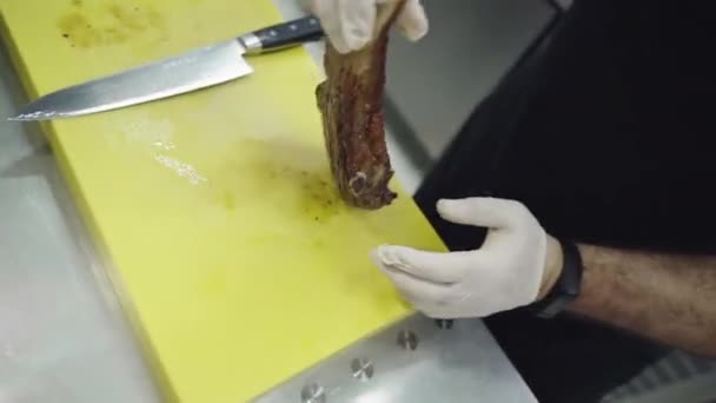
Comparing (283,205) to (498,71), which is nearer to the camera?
(283,205)

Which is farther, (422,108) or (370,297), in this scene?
(422,108)

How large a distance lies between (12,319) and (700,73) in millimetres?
719

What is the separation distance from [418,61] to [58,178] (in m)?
0.55

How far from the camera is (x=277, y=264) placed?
79cm

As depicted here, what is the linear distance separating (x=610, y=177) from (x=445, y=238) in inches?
9.6

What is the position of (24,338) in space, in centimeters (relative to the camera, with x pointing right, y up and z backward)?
(-32, -13, -76)

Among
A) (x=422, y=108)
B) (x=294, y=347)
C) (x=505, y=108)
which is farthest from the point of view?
(x=422, y=108)

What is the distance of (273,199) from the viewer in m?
0.83

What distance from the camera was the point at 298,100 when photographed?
0.93 meters

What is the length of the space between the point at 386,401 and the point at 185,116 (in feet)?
1.25

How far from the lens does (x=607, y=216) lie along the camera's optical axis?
85 cm

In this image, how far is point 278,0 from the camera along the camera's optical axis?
3.95 feet

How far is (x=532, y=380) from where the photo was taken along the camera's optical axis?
39.0 inches

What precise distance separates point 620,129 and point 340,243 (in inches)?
12.6

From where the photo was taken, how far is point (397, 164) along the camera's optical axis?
1141 mm

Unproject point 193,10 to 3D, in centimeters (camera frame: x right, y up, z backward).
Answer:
(-20, 24, -97)

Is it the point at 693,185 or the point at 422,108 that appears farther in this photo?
the point at 422,108

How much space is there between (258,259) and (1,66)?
45 cm

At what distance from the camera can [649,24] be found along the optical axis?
2.65ft

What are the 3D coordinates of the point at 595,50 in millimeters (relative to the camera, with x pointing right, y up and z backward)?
(257, 164, -848)

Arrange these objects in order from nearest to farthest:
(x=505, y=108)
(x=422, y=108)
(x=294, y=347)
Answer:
(x=294, y=347)
(x=505, y=108)
(x=422, y=108)

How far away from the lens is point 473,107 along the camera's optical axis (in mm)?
1121
